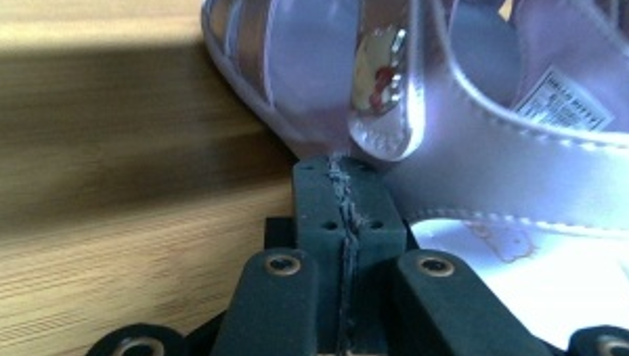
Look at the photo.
Depth to the surface at (237,172), please. ~13.1 cm
From the surface at (292,350), how far is the surface at (170,149)? ~9.0 cm
What's the straight distance from the surface at (411,185) over to the surface at (237,172)? ~5.8 cm
How far would I have to move to get from the surface at (3,47) to the surface at (15,128) in a straight line? ~3.9 cm
Quick one: depth of the surface at (411,185)? ~9.0 cm
